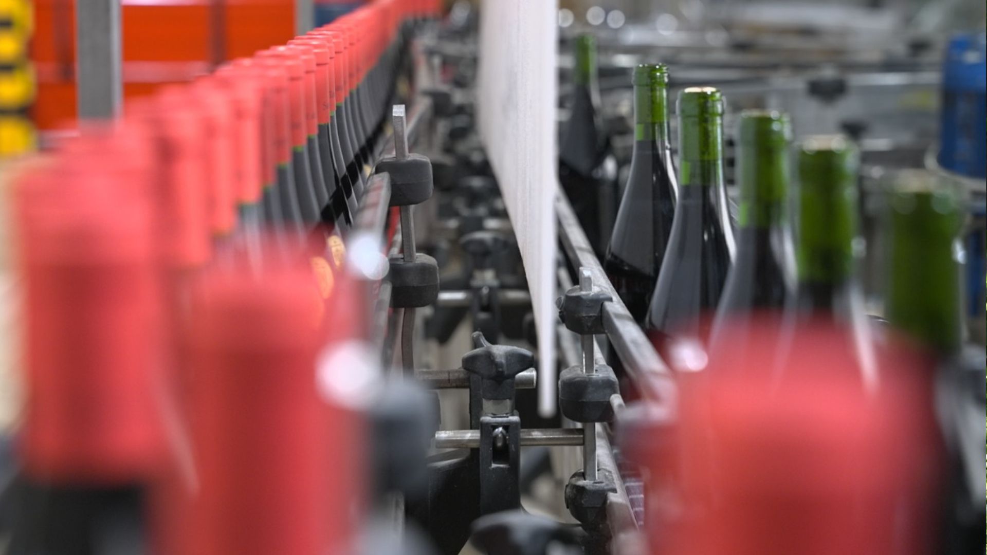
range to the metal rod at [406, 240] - 113.2 cm
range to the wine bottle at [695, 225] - 111.1 cm
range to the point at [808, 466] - 74.6 cm
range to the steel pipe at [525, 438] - 108.8 cm
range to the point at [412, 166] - 109.5 cm
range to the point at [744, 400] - 74.7 cm
